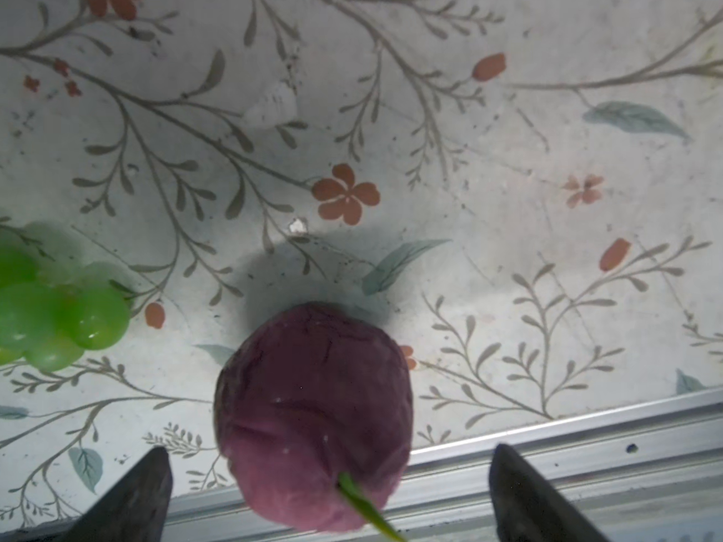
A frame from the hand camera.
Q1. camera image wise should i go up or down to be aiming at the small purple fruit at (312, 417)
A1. up

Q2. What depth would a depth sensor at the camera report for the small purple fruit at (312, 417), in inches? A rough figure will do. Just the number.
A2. 3

